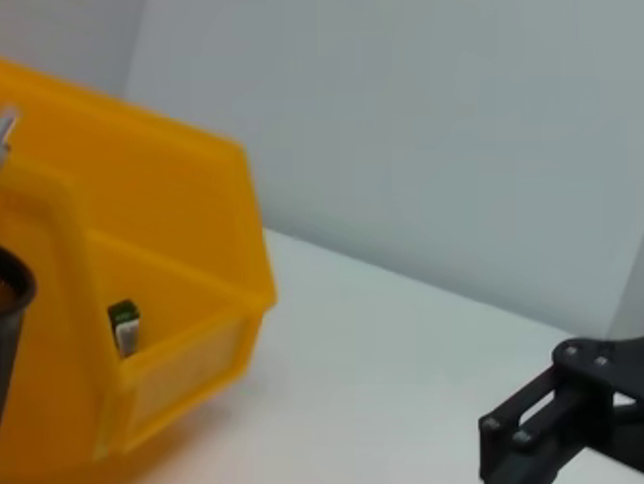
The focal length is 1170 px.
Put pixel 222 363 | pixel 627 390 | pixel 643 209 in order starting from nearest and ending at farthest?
pixel 627 390 → pixel 222 363 → pixel 643 209

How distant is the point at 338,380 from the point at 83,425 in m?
0.23

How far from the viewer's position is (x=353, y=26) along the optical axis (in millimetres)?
852

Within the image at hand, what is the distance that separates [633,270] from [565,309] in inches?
2.16

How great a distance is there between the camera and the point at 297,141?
87.8 centimetres

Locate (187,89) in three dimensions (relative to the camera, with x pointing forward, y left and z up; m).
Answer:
(0.894, 0.102, 0.116)

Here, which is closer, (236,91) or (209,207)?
(209,207)

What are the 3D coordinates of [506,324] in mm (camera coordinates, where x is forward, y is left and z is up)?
(804, -126, -57)

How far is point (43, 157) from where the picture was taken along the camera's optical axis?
1.777 ft

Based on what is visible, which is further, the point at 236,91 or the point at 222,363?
the point at 236,91

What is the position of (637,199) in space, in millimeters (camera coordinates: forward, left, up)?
(818, -220, 30)

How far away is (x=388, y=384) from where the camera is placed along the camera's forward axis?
25.11 inches

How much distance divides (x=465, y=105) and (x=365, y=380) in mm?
281

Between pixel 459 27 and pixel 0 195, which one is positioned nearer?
pixel 0 195

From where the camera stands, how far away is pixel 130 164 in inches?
20.80

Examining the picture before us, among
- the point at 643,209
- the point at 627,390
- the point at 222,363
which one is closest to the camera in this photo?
the point at 627,390

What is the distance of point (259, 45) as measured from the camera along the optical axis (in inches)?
34.38

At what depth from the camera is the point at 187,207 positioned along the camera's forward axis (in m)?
0.52

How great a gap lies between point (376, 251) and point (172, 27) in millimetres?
230

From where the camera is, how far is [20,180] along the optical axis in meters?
0.40

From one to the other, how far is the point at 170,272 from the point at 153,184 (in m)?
0.04

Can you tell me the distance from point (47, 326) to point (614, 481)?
1.055 ft

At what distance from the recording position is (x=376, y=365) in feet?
2.17
